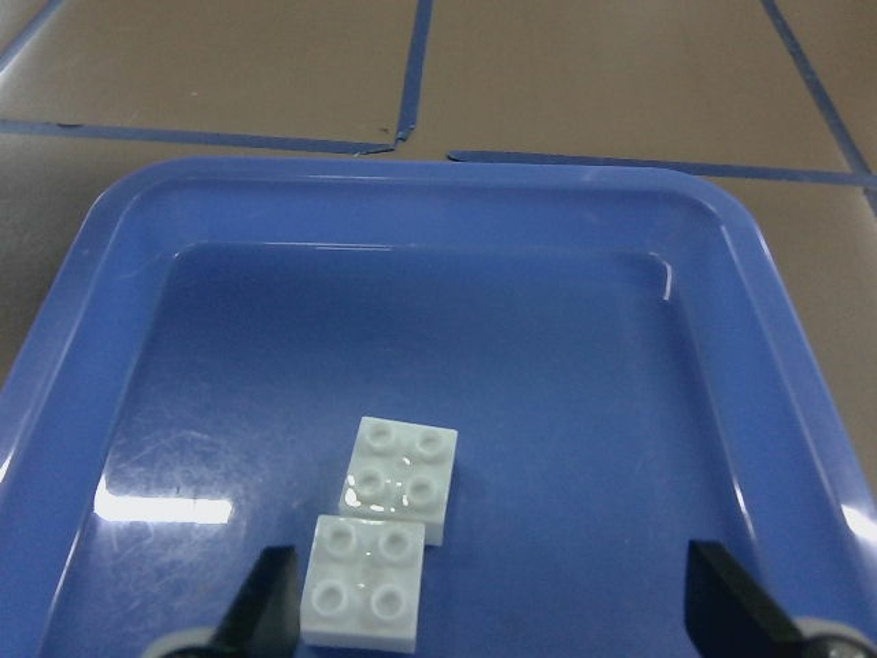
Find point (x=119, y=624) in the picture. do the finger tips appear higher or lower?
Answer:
higher
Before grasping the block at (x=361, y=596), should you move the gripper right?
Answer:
no
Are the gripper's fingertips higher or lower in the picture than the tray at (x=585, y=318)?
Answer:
lower
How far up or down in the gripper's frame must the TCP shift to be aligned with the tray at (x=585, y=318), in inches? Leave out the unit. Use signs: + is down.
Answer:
-2.0
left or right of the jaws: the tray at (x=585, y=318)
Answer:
right
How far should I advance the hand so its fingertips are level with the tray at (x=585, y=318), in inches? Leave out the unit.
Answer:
4.3
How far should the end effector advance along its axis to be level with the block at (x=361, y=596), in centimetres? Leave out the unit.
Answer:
1.6
